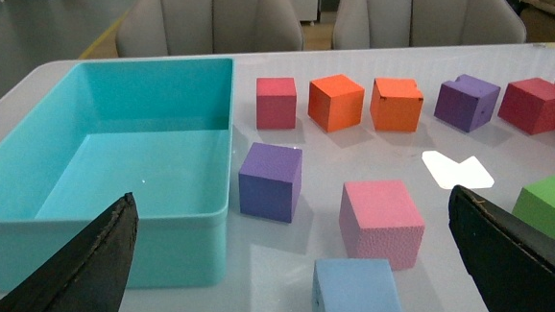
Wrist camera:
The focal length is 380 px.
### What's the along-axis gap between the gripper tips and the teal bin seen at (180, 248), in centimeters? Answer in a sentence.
The forward distance from the fingertips along the gripper's pointing direction to the teal bin seen at (180, 248) is 14.1 centimeters.

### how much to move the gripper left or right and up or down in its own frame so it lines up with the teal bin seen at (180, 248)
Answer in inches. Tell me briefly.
Go 2.5 inches left and 7.5 inches down.

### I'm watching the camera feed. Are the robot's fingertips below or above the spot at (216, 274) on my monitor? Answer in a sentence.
In the photo, the robot's fingertips are above the spot at (216, 274).

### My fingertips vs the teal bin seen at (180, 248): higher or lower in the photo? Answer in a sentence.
In the photo, the fingertips appear higher than the teal bin seen at (180, 248).

